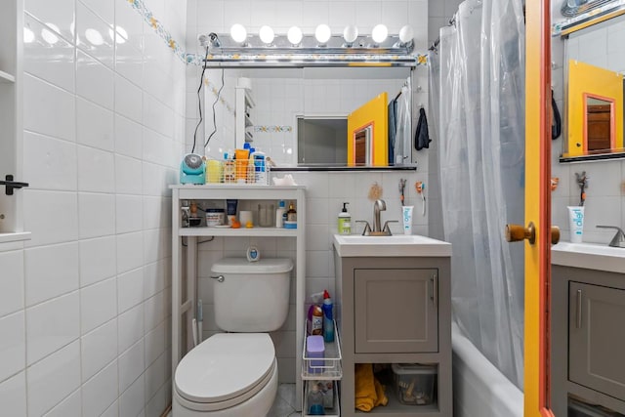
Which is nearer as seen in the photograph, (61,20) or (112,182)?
(61,20)

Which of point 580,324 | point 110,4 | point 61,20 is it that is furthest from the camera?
point 110,4

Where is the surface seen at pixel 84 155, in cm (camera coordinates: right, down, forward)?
(-74, -17, 99)

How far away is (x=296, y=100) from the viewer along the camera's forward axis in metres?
1.78

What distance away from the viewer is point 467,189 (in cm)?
137

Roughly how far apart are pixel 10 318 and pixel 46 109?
1.81 feet

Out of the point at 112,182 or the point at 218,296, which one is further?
the point at 218,296

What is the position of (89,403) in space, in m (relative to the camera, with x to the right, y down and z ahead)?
(-0.73, 0.64, 1.00)

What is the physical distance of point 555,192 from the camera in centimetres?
79

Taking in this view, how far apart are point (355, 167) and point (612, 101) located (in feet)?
3.72

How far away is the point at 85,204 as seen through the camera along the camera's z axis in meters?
0.99

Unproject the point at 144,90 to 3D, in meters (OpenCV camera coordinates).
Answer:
(-0.74, -0.52, 1.34)

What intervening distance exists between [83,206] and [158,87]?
2.48 feet

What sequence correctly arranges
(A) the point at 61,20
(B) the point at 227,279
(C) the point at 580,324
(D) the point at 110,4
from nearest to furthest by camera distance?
(C) the point at 580,324 < (A) the point at 61,20 < (D) the point at 110,4 < (B) the point at 227,279

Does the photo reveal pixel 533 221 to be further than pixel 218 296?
No

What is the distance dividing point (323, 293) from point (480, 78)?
1.24 meters

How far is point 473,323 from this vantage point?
1.35 m

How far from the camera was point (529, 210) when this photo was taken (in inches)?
30.8

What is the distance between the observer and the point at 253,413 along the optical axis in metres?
1.06

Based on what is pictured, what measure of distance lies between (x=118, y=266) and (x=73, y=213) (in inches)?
11.6

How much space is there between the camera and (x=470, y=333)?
1.38 metres

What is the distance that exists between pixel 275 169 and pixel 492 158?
1.09 m

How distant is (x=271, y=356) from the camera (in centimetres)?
126
